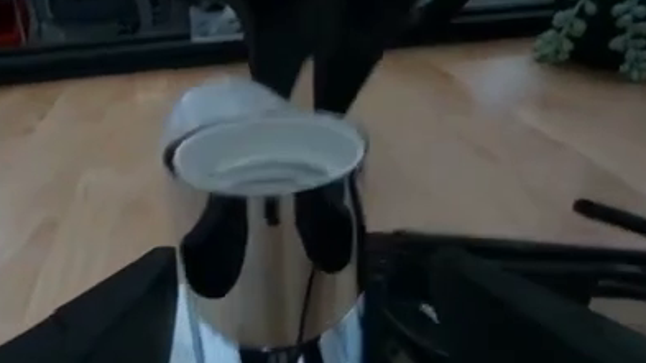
- the spot at (x=122, y=347) distance from lens: 7 cm
- the spot at (x=618, y=280) camera distance: 19 cm
- measured depth of the spot at (x=4, y=349): 6 cm
- lens-to-spot at (x=553, y=101) distance: 37 cm
- the spot at (x=194, y=56) distance to camera: 45 cm
- camera depth of the spot at (x=640, y=36): 39 cm
